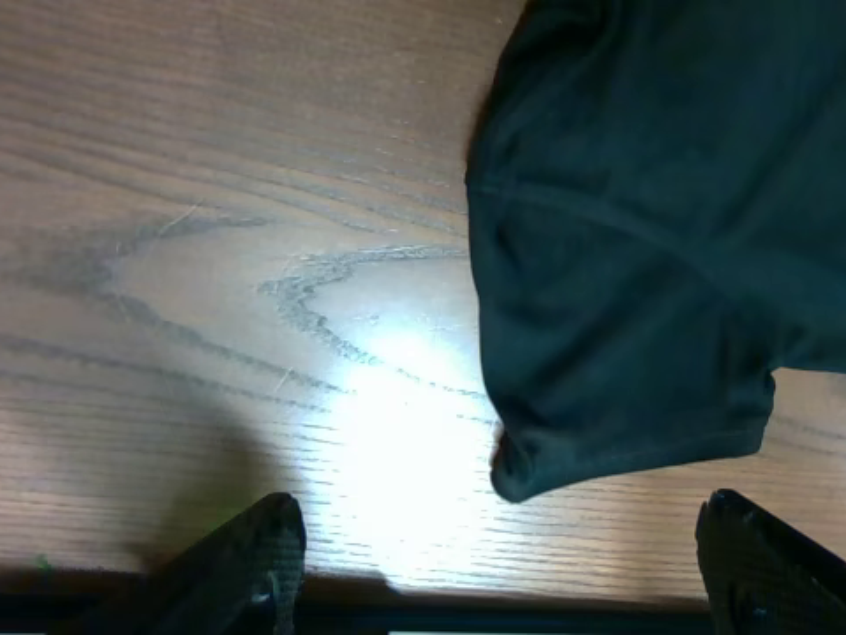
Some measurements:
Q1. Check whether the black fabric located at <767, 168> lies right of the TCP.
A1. yes

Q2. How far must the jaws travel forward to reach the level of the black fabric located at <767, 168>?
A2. Estimated 21.3 cm.

